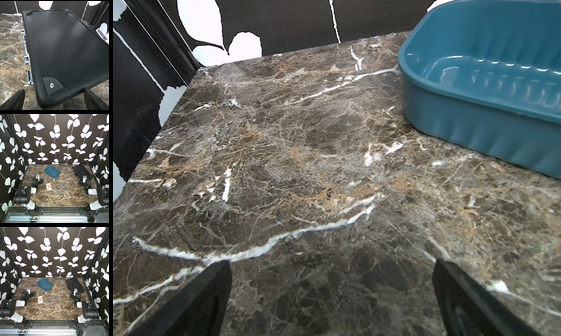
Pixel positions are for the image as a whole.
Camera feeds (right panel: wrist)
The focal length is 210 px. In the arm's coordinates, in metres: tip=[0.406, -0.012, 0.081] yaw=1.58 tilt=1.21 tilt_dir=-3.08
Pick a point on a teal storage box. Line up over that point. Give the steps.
Teal storage box: pixel (525, 141)
Going straight down, the gripper lands at: (347, 299)
Error right in the picture: about 0.141 m
Error up in the picture: about 0.082 m
Picture right, in the arm's axes = (cos(yaw), sin(yaw)) = (cos(1.58), sin(1.58)) = (-0.009, 1.000)
Picture up, in the arm's axes = (-sin(yaw), cos(yaw)) = (-1.000, -0.009)
Move = error right * picture right + error up * picture up = 0.141 * (-0.009, 1.000) + 0.082 * (-1.000, -0.009) = (-0.083, 0.140) m
Target = tip + move = (0.406, -0.012) + (-0.083, 0.140) = (0.323, 0.128) m
Length of the move = sqrt((-0.083)^2 + 0.140^2) = 0.163 m
Lined up to begin with (within 0.02 m)? 0.163 >= 0.02, so no
